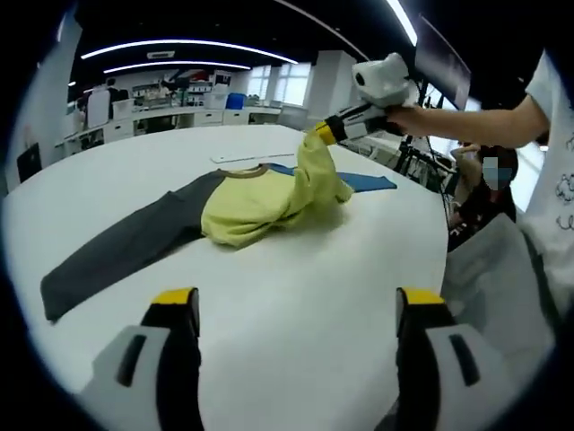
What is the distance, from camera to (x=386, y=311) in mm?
194

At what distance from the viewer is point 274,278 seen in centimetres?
21.5

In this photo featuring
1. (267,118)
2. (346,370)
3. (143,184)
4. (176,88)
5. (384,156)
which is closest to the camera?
(346,370)

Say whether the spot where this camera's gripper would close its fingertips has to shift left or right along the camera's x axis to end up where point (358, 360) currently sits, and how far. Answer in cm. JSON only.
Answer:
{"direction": "right", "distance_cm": 6.5}

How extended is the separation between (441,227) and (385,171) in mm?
426

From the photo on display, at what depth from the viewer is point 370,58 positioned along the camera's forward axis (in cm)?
348.3

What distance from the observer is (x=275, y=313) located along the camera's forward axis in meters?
0.17

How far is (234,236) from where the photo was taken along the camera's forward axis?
0.25m

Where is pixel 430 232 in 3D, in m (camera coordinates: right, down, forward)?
(0.343, 0.051, 0.389)

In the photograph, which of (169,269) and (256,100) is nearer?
(169,269)

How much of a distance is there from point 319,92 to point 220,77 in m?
2.87

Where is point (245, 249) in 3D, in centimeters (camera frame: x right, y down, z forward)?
(-6.7, 5.0, 24.6)

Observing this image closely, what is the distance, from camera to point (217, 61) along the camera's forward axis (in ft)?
15.11

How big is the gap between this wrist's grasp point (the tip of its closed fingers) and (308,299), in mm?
91

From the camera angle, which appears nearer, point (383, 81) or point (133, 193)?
point (383, 81)

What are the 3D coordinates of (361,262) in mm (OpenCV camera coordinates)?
(100, 76, 265)

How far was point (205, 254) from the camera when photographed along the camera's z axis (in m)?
0.22

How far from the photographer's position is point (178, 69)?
12.864 feet

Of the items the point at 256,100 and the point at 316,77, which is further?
the point at 256,100

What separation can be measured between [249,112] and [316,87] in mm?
2792

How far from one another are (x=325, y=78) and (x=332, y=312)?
513.3 centimetres

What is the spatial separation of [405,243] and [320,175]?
0.22 metres

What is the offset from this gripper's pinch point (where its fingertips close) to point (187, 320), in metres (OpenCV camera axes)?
(-0.049, 0.001, -0.056)

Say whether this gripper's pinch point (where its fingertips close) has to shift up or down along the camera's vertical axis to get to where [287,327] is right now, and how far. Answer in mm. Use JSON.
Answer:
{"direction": "down", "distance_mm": 65}

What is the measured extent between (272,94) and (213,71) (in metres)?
2.42

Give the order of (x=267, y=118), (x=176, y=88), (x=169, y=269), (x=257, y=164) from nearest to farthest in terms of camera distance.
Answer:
1. (x=169, y=269)
2. (x=257, y=164)
3. (x=267, y=118)
4. (x=176, y=88)

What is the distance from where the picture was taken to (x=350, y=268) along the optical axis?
0.820ft
